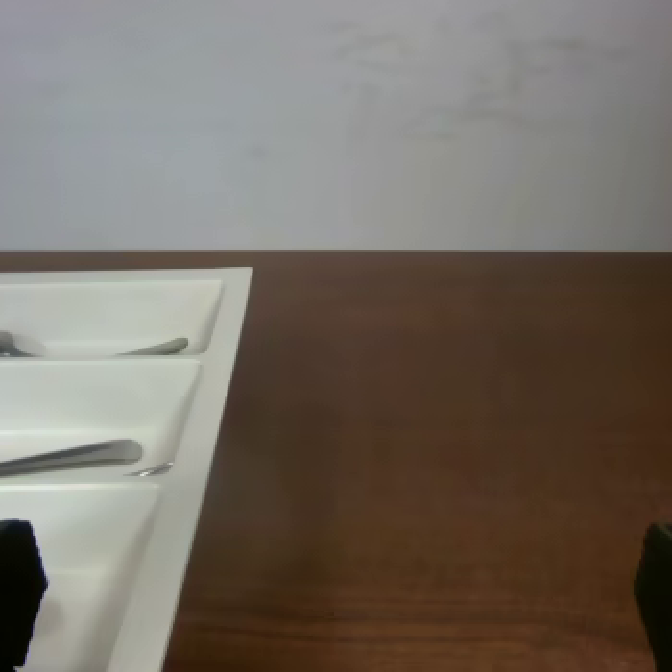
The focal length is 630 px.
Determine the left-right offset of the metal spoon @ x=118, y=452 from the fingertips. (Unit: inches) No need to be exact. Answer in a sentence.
Measured sideways from the fingers, the position of the metal spoon @ x=118, y=452 is 5 inches left.
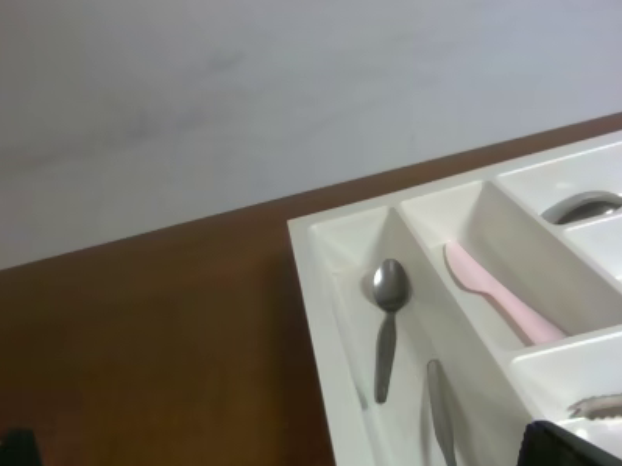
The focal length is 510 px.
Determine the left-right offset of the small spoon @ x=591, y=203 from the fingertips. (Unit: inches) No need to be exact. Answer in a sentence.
Measured sideways from the fingers, the position of the small spoon @ x=591, y=203 is 10 inches right.
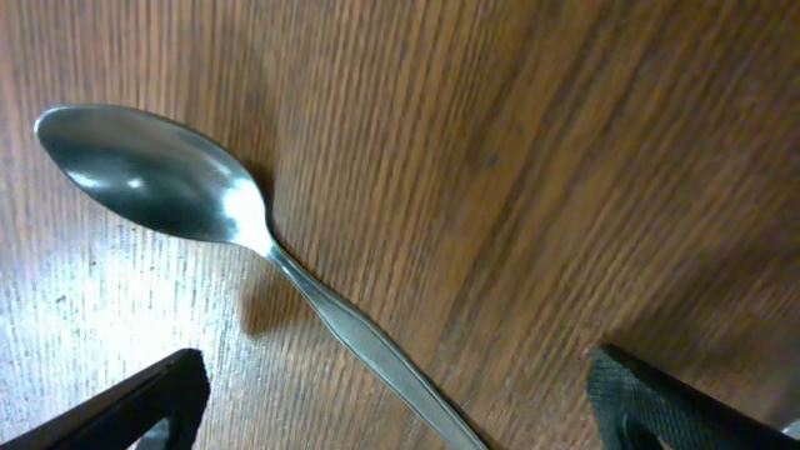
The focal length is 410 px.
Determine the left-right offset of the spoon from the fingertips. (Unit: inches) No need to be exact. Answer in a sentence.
Measured sideways from the fingers, the position of the spoon is 2 inches left.
